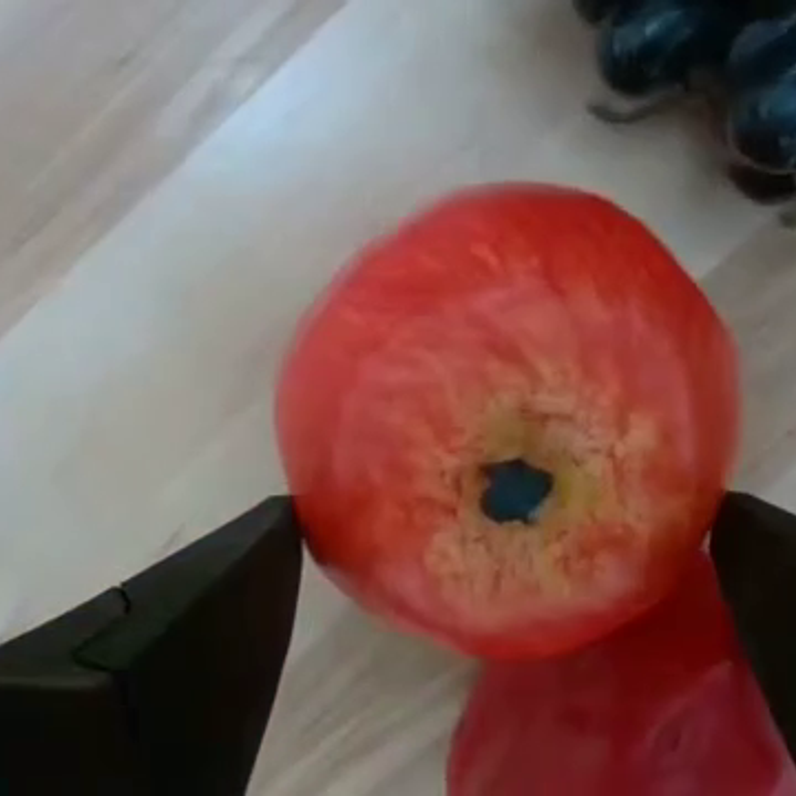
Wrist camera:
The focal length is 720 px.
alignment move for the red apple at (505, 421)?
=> You'd go 0.1 inches to the left and 0.9 inches up.
